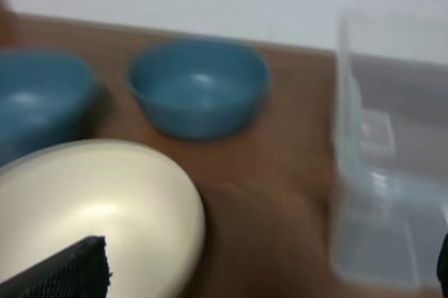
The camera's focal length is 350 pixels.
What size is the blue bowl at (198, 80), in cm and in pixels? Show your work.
Actual span ≈ 16.2 cm
Opposite edges: (132, 90), (267, 90)
Span in the image = 267 − 132 = 135 px
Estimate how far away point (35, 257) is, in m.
0.278
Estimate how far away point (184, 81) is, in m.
0.488
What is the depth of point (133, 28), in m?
0.634
